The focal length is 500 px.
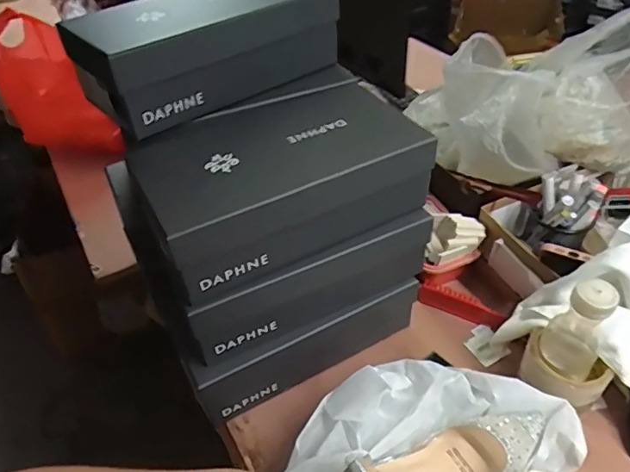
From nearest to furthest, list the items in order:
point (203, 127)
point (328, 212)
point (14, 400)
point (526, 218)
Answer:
point (328, 212)
point (203, 127)
point (526, 218)
point (14, 400)

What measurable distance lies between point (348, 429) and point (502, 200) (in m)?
0.41

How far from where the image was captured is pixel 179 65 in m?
0.53

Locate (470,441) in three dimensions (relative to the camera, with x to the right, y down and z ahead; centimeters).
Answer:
(16.8, 22.1, 54.2)

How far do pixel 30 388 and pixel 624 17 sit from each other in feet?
5.29

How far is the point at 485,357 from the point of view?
0.66 meters

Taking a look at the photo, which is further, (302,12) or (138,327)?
(138,327)

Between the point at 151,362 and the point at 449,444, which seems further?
the point at 151,362

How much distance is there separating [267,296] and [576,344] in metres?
0.34

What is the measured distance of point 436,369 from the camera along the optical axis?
1.911 feet

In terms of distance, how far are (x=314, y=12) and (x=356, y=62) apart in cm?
48.2

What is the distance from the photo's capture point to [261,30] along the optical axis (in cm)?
58.6

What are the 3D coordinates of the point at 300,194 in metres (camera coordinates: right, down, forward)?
(-0.014, -0.040, 0.482)

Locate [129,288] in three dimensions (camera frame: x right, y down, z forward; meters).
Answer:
(-0.536, 0.153, 1.440)

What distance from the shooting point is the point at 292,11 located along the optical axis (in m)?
0.61

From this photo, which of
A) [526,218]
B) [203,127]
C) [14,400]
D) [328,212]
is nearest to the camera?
[328,212]

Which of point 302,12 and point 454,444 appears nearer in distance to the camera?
point 454,444

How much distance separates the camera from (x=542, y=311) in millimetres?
603

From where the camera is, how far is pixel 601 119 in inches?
28.39

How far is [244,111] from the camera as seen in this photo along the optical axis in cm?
61.0

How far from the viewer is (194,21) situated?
0.63m

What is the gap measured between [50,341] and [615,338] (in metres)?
1.42

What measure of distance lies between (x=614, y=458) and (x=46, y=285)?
53.24 inches
